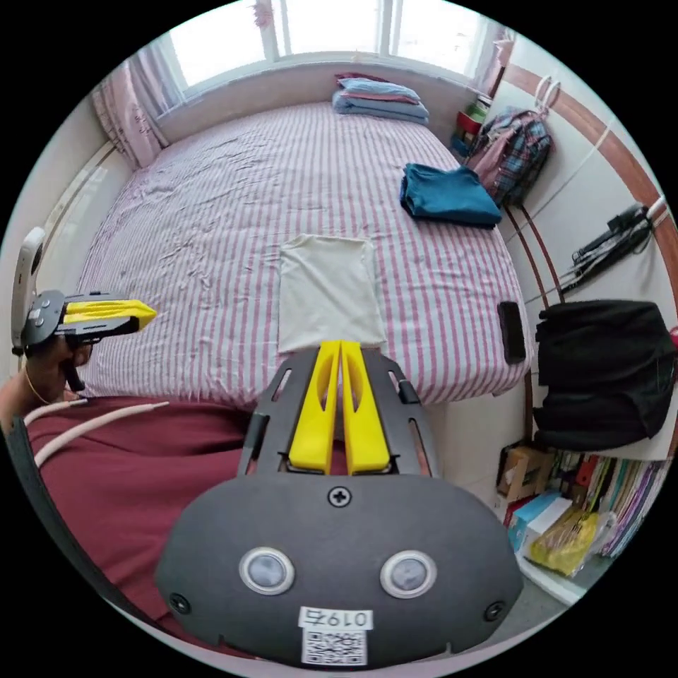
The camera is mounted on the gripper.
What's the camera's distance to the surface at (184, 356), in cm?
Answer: The camera is 50.4 centimeters from the surface at (184, 356).
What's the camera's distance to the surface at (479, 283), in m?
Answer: About 0.532 meters.
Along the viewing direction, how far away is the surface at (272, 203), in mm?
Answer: Depth: 601 millimeters.
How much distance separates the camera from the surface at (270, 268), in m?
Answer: Roughly 0.552 meters from the viewpoint.
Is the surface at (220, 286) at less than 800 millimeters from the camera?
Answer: yes
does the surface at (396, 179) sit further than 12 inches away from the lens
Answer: yes
